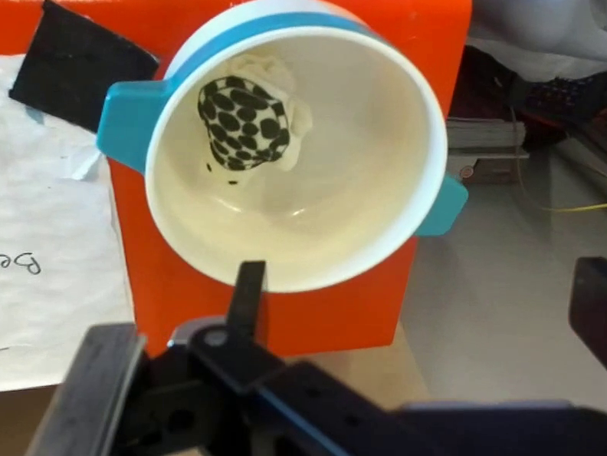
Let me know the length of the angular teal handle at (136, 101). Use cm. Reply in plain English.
I'd put the angular teal handle at (136, 101) at 3.2 cm.

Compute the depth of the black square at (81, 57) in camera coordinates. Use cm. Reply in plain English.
That's 24.3 cm.

